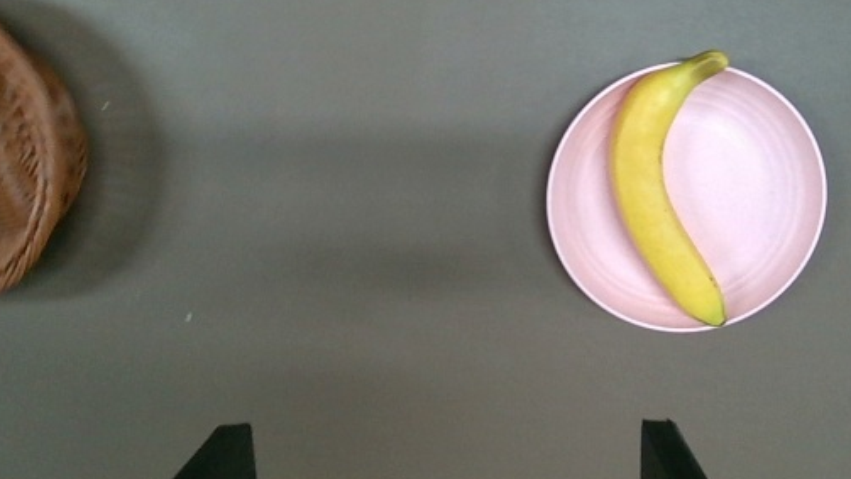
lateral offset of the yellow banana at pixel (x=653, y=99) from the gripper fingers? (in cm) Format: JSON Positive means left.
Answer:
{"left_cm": -12.7}
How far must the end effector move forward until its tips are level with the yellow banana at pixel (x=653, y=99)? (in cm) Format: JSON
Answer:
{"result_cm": 30.5}
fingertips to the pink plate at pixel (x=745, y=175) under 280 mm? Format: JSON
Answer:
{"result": false}
